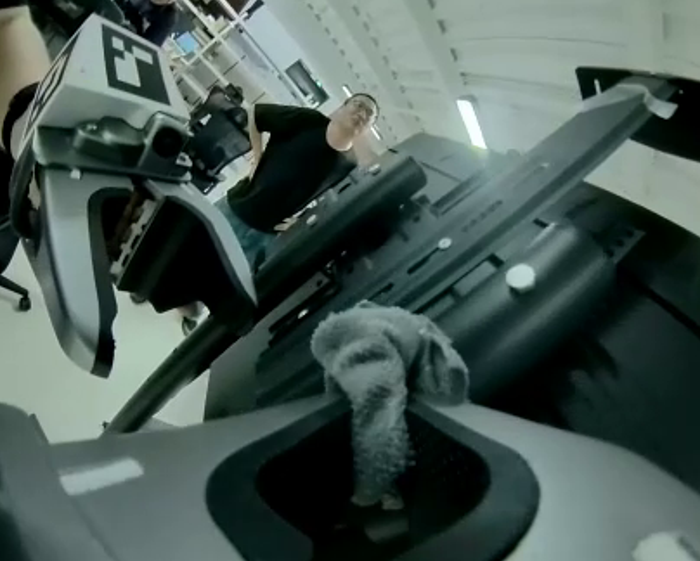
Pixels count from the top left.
how far apart pixel (274, 141) and the grey cloth located at (380, 369) -> Roughly 142 cm in a straight line.
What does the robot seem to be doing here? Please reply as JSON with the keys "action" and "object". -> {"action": "holding", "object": "fuzzy grey cloth"}
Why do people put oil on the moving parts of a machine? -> Oil reduces friction, so the parts move smoothly and wear out more slowly.
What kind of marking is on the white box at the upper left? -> a black and white square marker
I want the depth gap: how far behind pixel (569, 248) is pixel (205, 186)? -> 213 cm farther.
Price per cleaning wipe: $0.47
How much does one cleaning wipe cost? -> One cleaning wipe costs $0.47.
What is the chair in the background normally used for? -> sitting on
How far would I have to move to get from pixel (205, 186) to pixel (267, 222) in a straight line? -> It comes to 137 cm.
